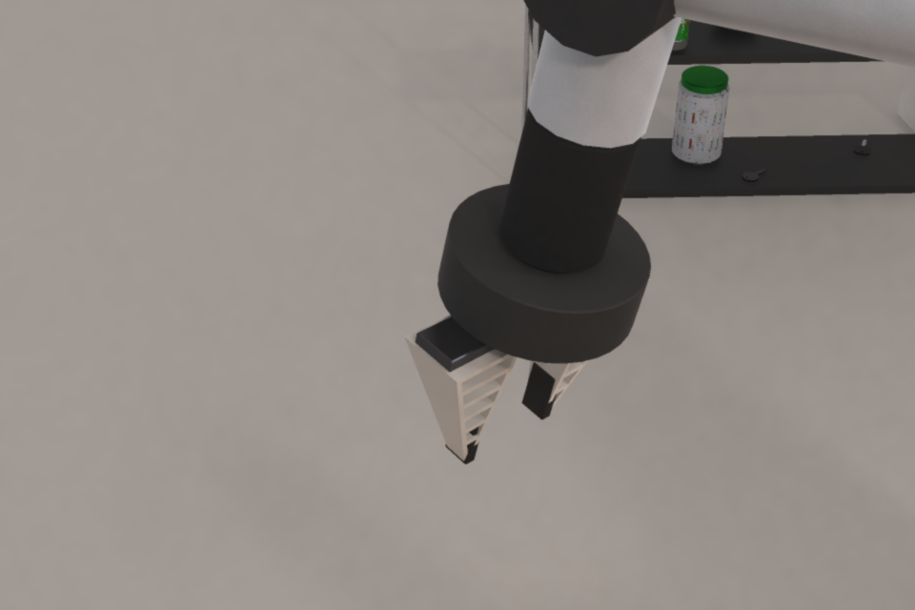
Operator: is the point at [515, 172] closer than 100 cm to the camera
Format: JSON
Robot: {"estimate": true}
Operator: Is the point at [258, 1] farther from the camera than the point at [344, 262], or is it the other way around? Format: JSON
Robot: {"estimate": "point at [258, 1]"}
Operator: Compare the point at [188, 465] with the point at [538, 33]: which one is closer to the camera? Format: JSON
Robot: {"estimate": "point at [188, 465]"}
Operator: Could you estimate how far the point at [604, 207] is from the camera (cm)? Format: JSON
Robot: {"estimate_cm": 52}
